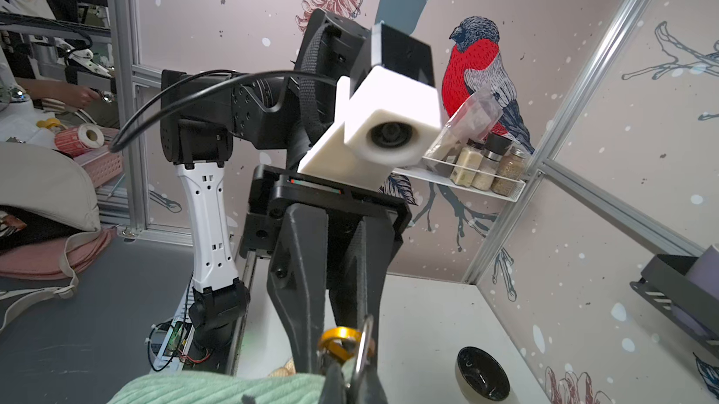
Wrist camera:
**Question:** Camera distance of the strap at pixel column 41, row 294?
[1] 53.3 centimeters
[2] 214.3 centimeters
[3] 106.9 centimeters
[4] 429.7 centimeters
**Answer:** 1

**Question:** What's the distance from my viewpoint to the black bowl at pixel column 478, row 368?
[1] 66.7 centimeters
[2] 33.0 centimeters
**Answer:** 1

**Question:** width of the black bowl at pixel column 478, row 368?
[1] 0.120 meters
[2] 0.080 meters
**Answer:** 2

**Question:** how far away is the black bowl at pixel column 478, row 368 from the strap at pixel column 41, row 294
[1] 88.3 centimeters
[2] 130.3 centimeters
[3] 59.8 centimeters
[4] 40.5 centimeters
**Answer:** 1

